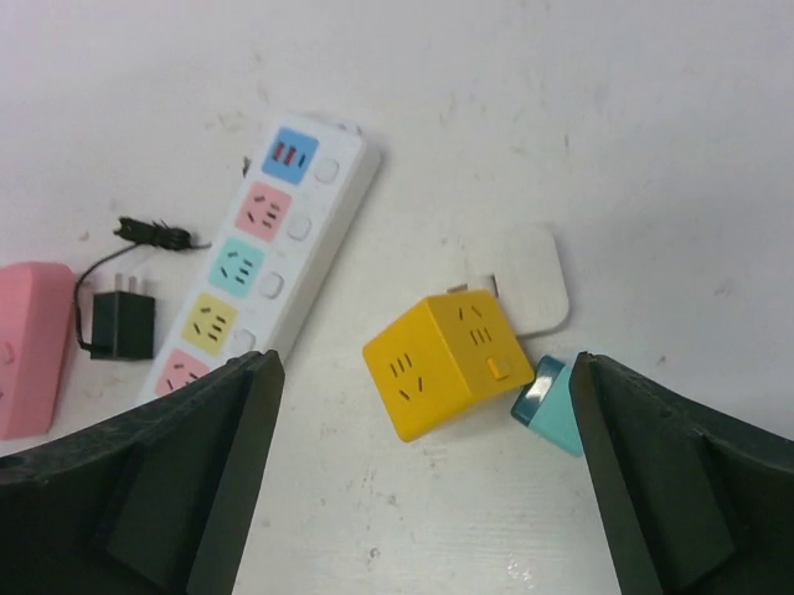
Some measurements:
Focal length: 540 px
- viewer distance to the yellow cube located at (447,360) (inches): 10.4
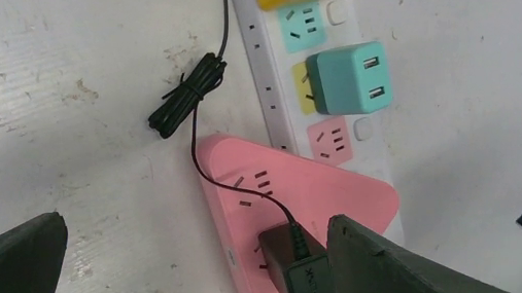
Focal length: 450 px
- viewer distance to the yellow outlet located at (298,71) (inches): 11.6
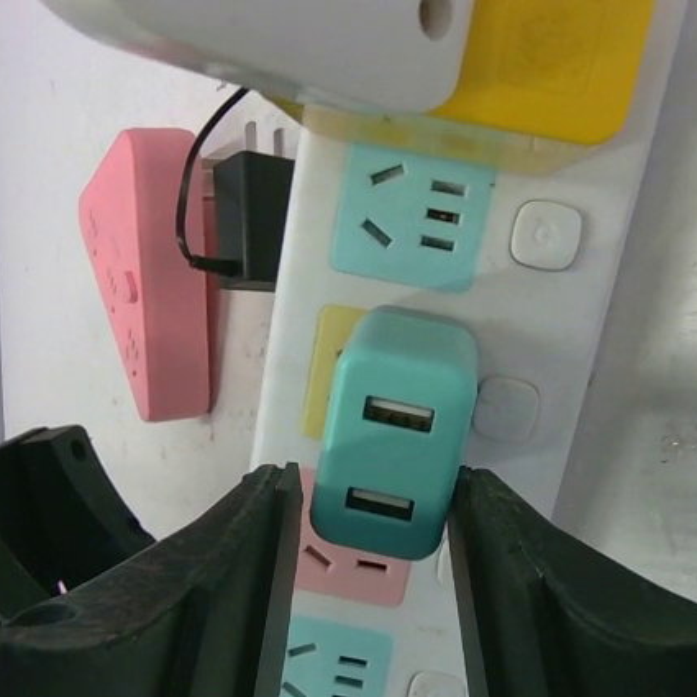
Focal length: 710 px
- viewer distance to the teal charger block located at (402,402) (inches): 5.2
